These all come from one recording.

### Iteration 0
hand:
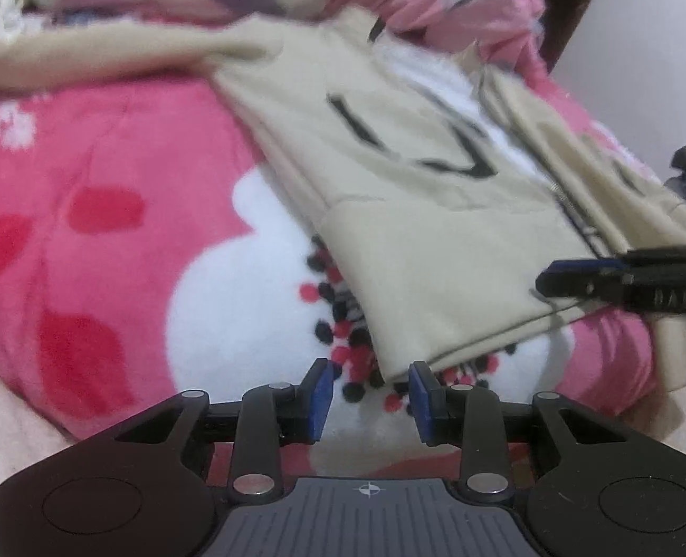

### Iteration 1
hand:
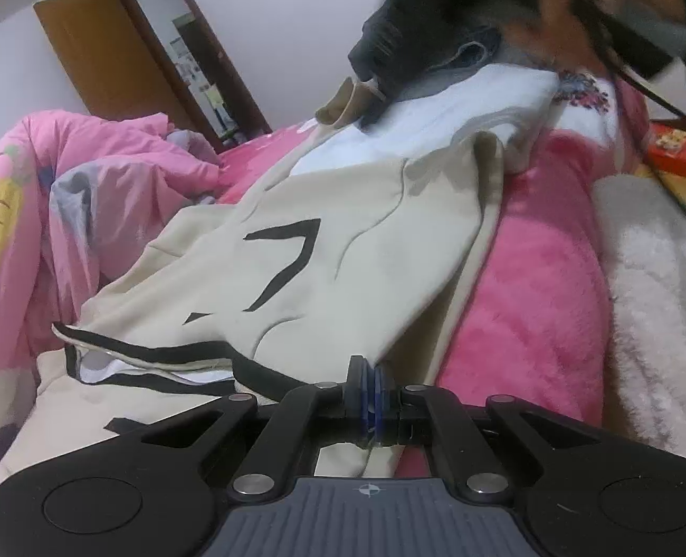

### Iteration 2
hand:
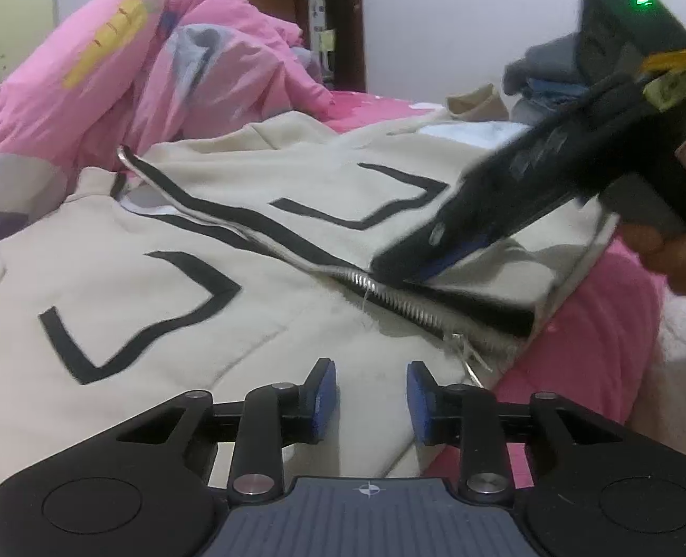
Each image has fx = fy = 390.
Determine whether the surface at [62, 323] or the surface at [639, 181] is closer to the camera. surface at [639, 181]
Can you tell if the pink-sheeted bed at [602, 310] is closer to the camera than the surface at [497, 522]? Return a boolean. false
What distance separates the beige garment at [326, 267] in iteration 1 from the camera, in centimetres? 27
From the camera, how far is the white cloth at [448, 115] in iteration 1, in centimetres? 35
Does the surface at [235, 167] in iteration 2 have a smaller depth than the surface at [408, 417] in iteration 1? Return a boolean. false
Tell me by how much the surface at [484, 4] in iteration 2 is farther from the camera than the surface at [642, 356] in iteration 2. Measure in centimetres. 106
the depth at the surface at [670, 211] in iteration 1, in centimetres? 19
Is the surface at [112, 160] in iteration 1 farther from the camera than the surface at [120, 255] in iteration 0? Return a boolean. true
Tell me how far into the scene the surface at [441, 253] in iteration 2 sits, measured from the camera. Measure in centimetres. 16
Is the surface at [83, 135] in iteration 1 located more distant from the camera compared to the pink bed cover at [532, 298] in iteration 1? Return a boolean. true
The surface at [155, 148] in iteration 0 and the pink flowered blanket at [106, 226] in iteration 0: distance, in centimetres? 7
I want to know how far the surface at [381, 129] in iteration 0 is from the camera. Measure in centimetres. 31
